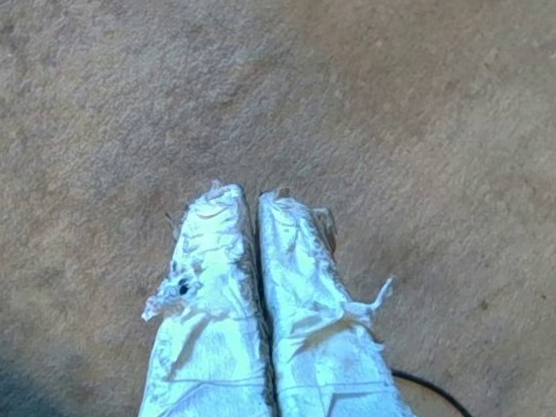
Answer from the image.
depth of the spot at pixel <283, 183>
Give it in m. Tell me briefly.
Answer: 0.551 m.
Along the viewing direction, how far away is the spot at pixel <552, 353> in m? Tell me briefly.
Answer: 0.591 m.
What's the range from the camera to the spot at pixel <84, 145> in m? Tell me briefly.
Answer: Roughly 0.530 m.
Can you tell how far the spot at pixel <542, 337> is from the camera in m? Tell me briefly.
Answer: Around 0.588 m.
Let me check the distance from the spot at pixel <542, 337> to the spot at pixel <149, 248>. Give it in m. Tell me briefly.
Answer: It's about 0.356 m.
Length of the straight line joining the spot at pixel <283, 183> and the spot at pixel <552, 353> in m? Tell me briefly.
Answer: Just about 0.285 m.
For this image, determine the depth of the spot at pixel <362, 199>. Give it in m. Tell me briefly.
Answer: It's roughly 0.560 m from the lens.
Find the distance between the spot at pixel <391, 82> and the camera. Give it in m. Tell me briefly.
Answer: Maybe 0.556 m.
